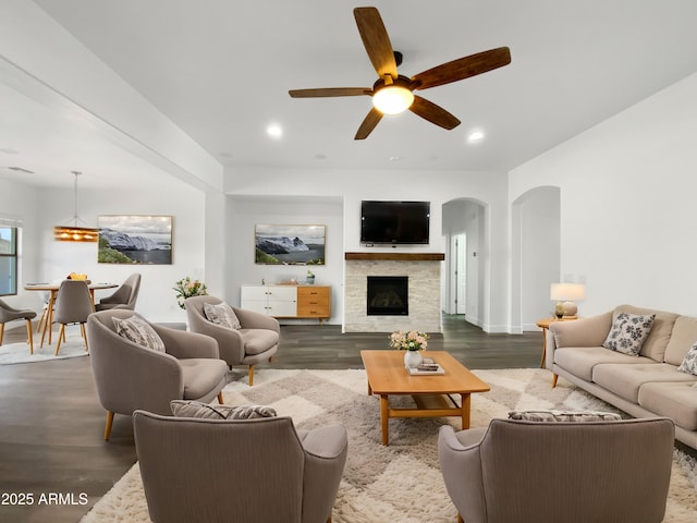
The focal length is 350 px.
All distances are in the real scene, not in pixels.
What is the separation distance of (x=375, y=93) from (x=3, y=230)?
25.5 feet

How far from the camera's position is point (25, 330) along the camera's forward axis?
19.7 feet

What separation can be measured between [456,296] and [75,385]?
7.56 m

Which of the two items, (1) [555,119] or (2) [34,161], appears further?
(2) [34,161]

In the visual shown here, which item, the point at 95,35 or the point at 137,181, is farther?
the point at 137,181

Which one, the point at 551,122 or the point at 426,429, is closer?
the point at 426,429

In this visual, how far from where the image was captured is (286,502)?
50.4 inches

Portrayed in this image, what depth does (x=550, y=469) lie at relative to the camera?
4.05 ft

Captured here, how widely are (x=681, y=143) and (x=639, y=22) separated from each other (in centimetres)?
141

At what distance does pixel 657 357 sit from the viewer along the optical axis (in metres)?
3.08

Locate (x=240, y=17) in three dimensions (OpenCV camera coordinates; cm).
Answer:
(-73, -165, 239)

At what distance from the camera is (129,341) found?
2430 mm

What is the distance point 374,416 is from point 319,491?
5.09 ft

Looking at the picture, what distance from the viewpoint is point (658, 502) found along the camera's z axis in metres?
1.29

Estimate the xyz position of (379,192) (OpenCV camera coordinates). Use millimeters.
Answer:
(550, -1226, 6250)

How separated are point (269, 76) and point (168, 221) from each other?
16.8 feet

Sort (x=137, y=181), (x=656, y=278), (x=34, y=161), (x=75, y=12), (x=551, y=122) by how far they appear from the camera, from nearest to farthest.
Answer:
1. (x=75, y=12)
2. (x=656, y=278)
3. (x=551, y=122)
4. (x=34, y=161)
5. (x=137, y=181)

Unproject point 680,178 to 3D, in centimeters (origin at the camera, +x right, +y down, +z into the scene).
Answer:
(301, -76, 320)

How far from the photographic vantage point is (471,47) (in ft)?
8.83

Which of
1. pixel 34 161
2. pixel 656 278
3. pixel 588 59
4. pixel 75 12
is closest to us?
pixel 75 12

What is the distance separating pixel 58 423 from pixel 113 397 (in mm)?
739

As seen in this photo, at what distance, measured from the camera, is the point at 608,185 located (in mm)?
3996

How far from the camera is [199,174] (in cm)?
510
